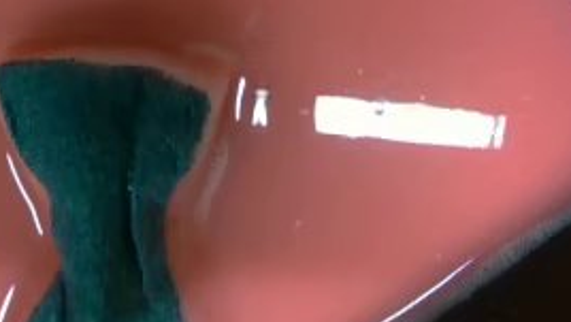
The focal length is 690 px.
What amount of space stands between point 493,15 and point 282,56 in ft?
0.168

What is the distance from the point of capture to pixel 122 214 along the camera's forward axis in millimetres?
149

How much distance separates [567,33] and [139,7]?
0.103 m

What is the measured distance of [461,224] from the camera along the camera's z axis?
0.188m

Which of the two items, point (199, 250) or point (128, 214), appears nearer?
point (128, 214)

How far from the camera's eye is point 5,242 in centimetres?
16.9

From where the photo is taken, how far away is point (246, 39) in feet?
0.546

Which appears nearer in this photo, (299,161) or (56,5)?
(56,5)

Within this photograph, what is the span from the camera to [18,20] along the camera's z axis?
0.511 ft

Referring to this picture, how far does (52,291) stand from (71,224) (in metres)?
0.022

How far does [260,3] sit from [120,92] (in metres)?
0.044

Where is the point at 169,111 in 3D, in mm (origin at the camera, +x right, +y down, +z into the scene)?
(-25, -10, 145)

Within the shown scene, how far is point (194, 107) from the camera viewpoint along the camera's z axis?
147 mm

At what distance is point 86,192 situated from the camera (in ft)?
0.476

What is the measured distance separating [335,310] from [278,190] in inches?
1.46

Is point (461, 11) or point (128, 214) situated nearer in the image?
point (128, 214)

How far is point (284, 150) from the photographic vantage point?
0.575 feet

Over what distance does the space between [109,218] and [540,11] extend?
0.113 m

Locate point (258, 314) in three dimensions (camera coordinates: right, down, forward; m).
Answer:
(-0.008, 0.041, 0.186)

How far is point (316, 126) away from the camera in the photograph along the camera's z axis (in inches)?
6.89

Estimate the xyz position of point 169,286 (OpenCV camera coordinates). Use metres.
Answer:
(-0.028, 0.030, 0.162)
